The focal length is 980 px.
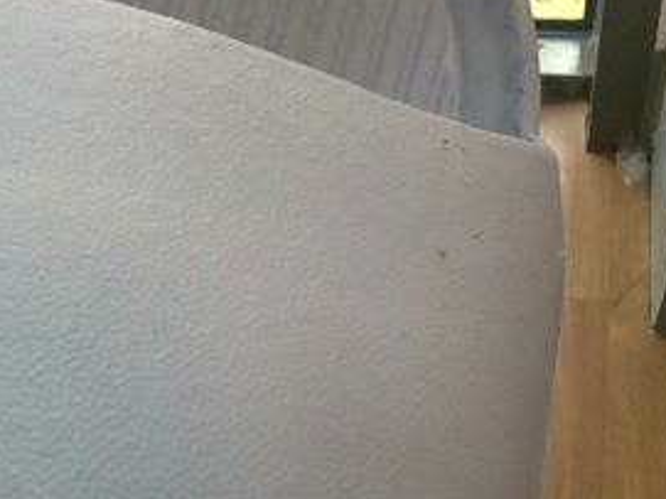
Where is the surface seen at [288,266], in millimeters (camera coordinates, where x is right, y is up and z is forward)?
(-3, -1, 69)

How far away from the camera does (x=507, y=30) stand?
0.328ft

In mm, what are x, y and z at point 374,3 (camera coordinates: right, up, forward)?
(4, 24, 103)

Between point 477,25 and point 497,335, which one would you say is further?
point 477,25

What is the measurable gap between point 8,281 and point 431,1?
0.055 meters

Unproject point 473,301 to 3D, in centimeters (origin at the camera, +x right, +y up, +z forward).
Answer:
(1.1, -0.4, 7.5)

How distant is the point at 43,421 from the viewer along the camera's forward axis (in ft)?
0.200

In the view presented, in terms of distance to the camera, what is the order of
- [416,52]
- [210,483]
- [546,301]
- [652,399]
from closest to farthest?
[210,483], [546,301], [416,52], [652,399]

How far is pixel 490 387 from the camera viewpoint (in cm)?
7.3

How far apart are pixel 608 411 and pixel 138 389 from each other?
656 millimetres

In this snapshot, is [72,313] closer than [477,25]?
Yes

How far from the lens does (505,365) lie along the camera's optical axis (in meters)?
0.075

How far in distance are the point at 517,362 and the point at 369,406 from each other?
0.015 metres

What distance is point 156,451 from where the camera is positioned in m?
0.061

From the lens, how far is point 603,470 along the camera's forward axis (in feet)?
2.086

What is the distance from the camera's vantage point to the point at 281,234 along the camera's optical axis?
0.069 meters

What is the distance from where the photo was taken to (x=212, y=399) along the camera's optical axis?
6.3 centimetres

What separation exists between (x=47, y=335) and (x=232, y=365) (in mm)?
12

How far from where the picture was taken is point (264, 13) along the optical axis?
10.2cm

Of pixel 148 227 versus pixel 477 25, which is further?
pixel 477 25

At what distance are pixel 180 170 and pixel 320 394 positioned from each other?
0.018 metres

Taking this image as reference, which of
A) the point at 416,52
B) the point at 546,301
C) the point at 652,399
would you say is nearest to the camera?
the point at 546,301
